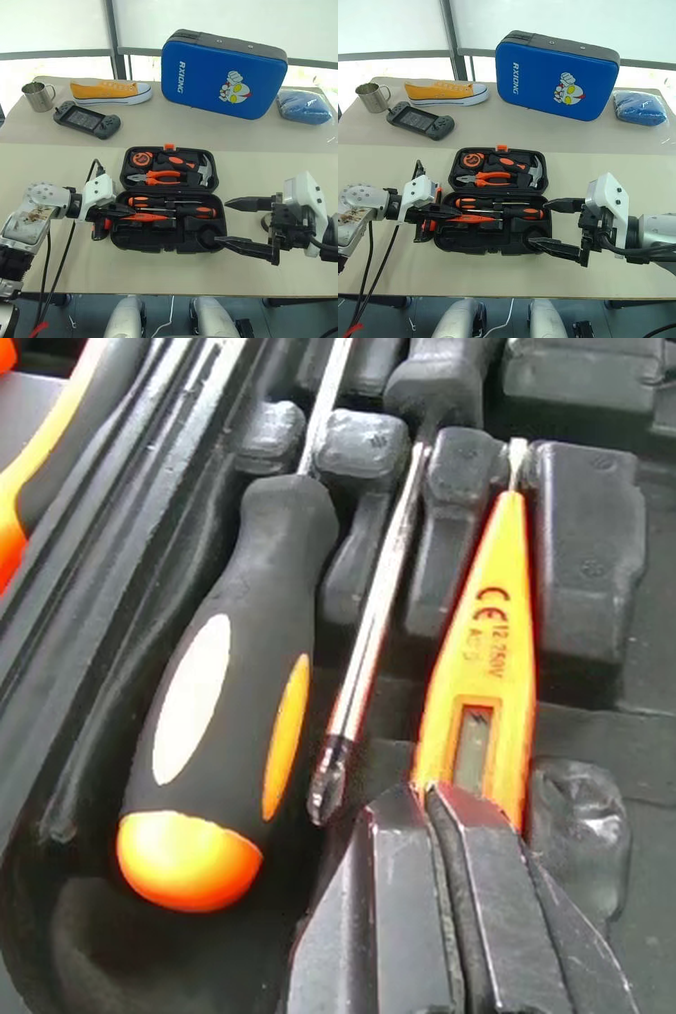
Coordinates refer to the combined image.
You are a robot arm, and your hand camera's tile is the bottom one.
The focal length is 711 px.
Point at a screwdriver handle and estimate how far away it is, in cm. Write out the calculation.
Pixel: (215, 723)
Opposite edges: (167, 670), (305, 713)
Apparent size = sqrt((305 - 167)^2 + (713 - 670)^2) = 145 px
True size ≈ 2.3 cm
Depth = focal length * true size / apparent size = 711 * 2.3 / 145 = 11.3 cm
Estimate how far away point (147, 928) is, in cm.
10.7
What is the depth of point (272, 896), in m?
0.11
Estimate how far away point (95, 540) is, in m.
0.13
